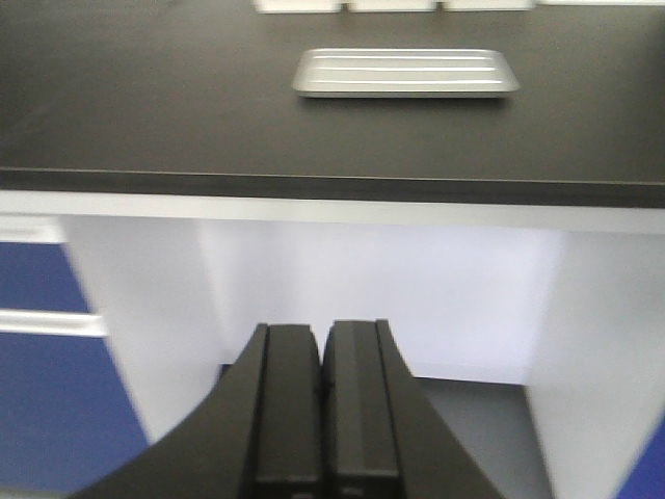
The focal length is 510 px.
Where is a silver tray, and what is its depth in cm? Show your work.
Pixel: (328, 72)
Endpoints: (296, 73), (512, 73)
Apparent size = 512 - 296 = 216 px
Physical size ~ 25.7 cm
Depth = focal length * physical size / apparent size = 510 * 25.7 / 216 = 60.7 cm
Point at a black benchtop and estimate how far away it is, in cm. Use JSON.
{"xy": [141, 96], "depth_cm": 58.4}
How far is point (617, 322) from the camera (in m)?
0.68
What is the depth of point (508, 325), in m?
1.06
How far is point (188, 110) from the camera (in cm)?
54.8
